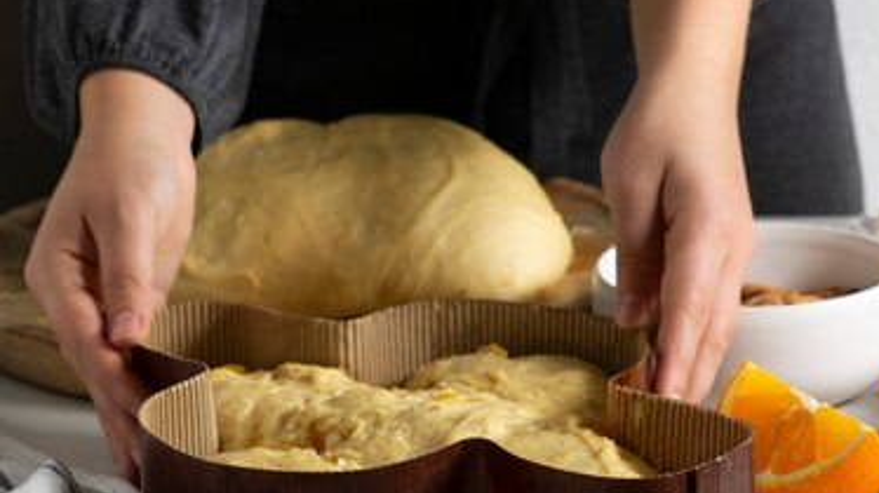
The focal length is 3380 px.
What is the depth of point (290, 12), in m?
1.71
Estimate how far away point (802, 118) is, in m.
1.69
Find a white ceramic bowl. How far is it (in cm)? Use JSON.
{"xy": [823, 325], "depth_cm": 130.1}
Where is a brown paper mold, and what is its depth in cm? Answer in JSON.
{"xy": [464, 480], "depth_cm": 115.3}
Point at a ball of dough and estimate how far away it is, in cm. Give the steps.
Position in the image: (367, 214)
Opposite edges: (198, 214), (560, 219)
Apparent span = sqrt((560 - 198)^2 + (219 - 214)^2) = 362 px
Physical span: about 15.5 cm
Distance from the camera = focal length * physical span / apparent span = 3380 * 15.5 / 362 = 144.7 cm
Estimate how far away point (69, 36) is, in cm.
136.7
